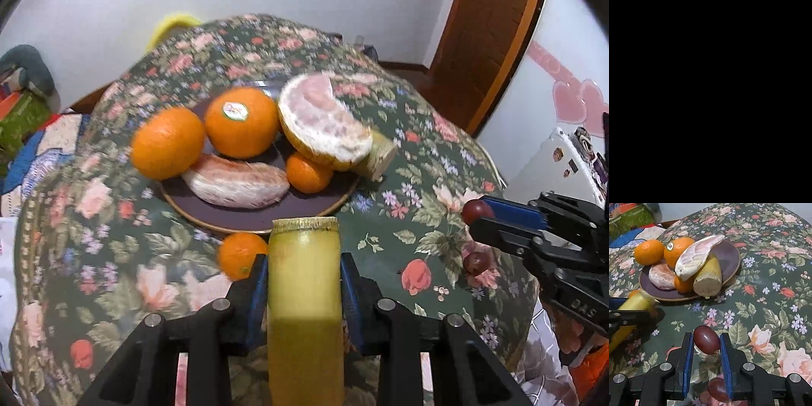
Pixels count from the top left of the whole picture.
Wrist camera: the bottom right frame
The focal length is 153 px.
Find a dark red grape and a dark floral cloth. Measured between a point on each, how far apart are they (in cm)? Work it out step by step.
Dark red grape: pixel (706, 339), depth ≈ 10.8 cm
Dark floral cloth: pixel (795, 285), depth ≈ 21.5 cm
Offset across the image ≈ 15.5 cm
Depth offset = 21.5 − 10.8 = 10.7 cm
Total distance = √(offset across the image² + depth offset²) = √(15.5² + 10.7²) = 18.8 cm
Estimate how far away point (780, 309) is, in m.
0.18
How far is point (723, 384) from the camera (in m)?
0.12
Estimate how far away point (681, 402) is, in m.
0.12
